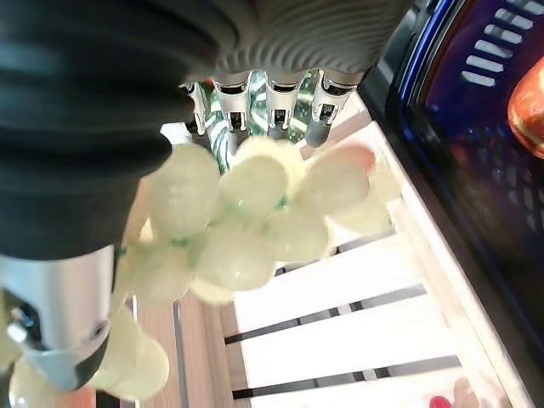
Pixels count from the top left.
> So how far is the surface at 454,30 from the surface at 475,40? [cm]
3.6 centimeters or so.
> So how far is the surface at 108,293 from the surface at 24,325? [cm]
1.7 centimeters or so.
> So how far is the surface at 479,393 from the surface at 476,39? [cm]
35.1 centimeters or so.
